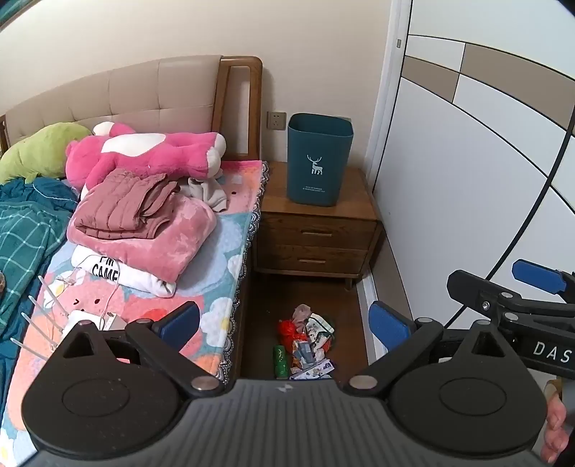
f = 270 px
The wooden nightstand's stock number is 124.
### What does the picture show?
It shows a bedroom with a bed, a wooden nightstand and a white wardrobe, with a black gripper in the foreground.

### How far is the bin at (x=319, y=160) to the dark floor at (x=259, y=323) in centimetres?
Approx. 73.2 centimeters.

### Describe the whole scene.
A bedroom is seen from above a black gripper, with a bed covered in a colourful sheet on the left and white wardrobe doors on the right. A pink plush toy, folded cloths and white hangers lie on the bed, and a dark bin stands on a wooden nightstand. A few small items lie on the dark floor between the bed and the wardrobe.

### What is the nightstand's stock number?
The nightstand's stock number is 124.

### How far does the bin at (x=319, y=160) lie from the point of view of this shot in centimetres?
Approx. 82.6 centimeters.

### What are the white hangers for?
They are used for hanging up clothes.

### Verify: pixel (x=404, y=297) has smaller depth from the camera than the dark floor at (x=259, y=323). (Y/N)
Y.

